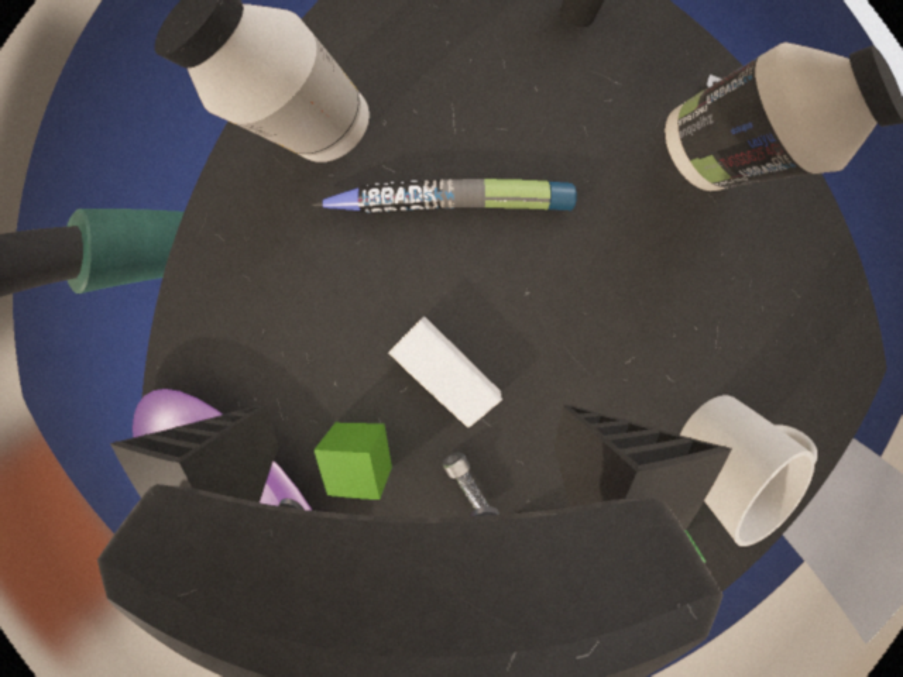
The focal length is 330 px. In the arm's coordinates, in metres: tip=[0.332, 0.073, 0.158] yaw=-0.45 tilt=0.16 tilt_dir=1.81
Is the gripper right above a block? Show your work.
Block: at (446, 373)
Where the gripper would land: (436, 357)
Error right in the picture ≈ 0.005 m
Error up in the picture ≈ -0.009 m
Picture right, in the arm's axes = (cos(yaw), sin(yaw)) = (cos(-0.45), sin(-0.45)) = (0.900, -0.435)
Picture up, in the arm's axes = (-sin(yaw), cos(yaw)) = (0.435, 0.900)
Move = error right * picture right + error up * picture up = 0.005 * (0.900, -0.435) + (-0.009) * (0.435, 0.900) = (0.001, -0.010) m
Goal = tip + move = (0.332, 0.073) + (0.001, -0.010) = (0.333, 0.063) m
Length of the move = sqrt(0.001^2 + (-0.010)^2) = 0.010 m
Lined up (within 0.02 m)? 0.010 < 0.02, so yes
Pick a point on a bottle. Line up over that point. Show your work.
Bottle: at (265, 75)
Where the gripper would land: (436, 357)
Error right in the picture ≈ -0.052 m
Error up in the picture ≈ 0.124 m
Picture right, in the arm's axes = (cos(yaw), sin(yaw)) = (cos(-0.45), sin(-0.45)) = (0.900, -0.435)
Picture up, in the arm's axes = (-sin(yaw), cos(yaw)) = (0.435, 0.900)
Move = error right * picture right + error up * picture up = -0.052 * (0.900, -0.435) + 0.124 * (0.435, 0.900) = (0.007, 0.134) m
Goal = tip + move = (0.332, 0.073) + (0.007, 0.134) = (0.339, 0.207) m
Length of the move = sqrt(0.007^2 + 0.134^2) = 0.134 m
Lined up before the move (within 0.02 m)? 0.134 >= 0.02, so no
